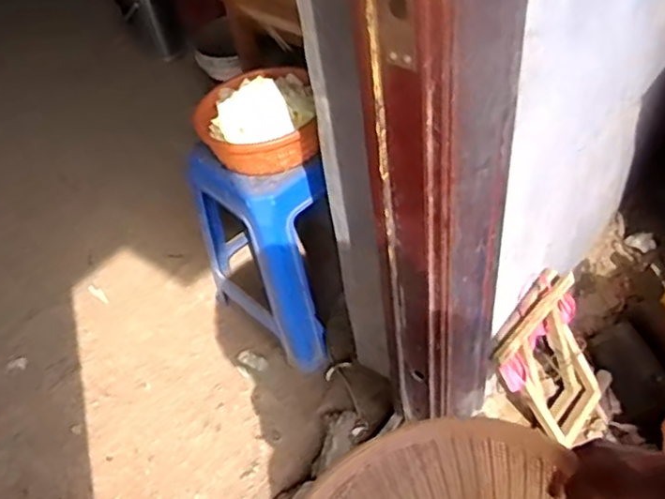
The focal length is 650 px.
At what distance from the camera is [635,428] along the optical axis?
1.437m

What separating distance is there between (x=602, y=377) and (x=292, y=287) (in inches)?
29.76

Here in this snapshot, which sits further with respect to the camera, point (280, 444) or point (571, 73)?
point (280, 444)

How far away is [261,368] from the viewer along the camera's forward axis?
60.81 inches

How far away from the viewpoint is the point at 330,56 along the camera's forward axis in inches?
34.15

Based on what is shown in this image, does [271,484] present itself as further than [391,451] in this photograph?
Yes

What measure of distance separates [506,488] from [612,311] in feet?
3.742

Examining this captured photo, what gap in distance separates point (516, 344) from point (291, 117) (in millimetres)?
624

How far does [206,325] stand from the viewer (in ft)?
5.438

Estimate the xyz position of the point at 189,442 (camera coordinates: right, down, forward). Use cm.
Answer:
(-31.7, 43.0, 145.5)

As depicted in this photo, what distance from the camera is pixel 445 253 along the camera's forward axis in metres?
0.894

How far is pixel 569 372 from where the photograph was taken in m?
1.446

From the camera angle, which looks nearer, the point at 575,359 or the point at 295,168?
the point at 295,168

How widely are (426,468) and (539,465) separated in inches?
4.84

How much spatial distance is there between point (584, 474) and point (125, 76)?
2509 millimetres

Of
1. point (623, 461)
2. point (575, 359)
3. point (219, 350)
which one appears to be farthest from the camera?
point (219, 350)

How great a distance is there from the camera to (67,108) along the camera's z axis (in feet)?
8.235

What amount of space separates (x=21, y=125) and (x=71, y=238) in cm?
73.7

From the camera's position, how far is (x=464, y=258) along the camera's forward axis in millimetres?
912

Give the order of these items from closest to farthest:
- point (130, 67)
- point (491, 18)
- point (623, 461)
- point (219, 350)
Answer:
point (623, 461) → point (491, 18) → point (219, 350) → point (130, 67)

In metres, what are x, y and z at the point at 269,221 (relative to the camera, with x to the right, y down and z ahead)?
(-0.122, -0.054, 1.265)

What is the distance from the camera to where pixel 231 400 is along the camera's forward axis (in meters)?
1.505

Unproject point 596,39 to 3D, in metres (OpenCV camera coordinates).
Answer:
(0.431, -0.343, 1.039)
